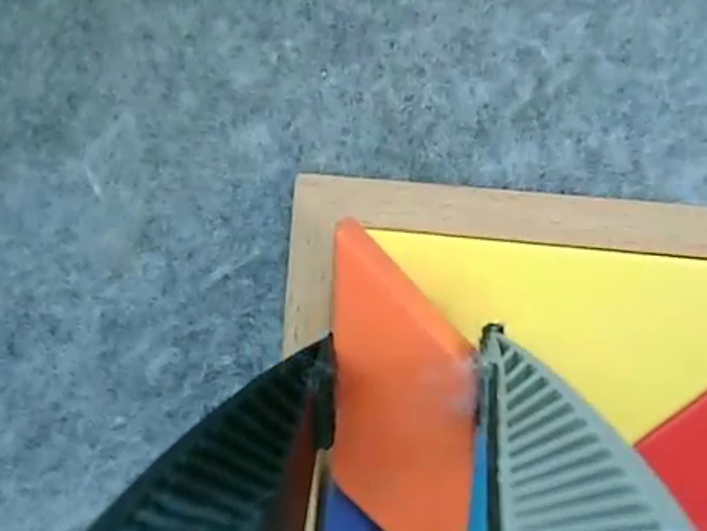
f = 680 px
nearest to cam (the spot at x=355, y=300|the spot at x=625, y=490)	The spot at x=625, y=490
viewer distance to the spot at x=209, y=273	152 millimetres
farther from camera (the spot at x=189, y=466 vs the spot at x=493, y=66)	The spot at x=493, y=66
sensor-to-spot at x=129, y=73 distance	150 millimetres
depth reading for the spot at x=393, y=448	134 millimetres
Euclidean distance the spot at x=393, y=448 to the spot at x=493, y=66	80 millimetres
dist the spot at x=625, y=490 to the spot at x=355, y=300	63 millimetres
